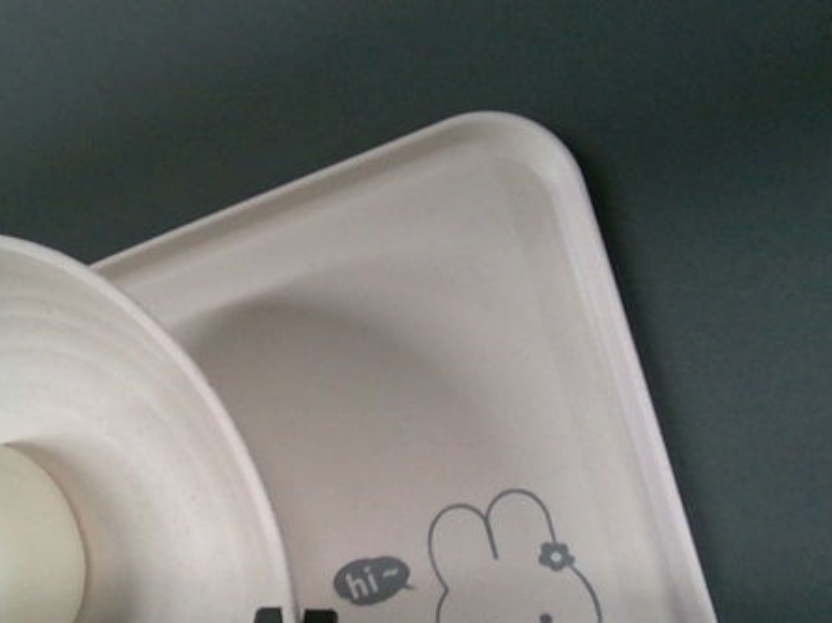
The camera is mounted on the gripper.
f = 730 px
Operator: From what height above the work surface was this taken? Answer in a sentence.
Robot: The camera is at 240 mm.
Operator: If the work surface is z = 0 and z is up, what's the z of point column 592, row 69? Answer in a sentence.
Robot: It's 0 mm up.
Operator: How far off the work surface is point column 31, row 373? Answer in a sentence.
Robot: It's 73 mm up.
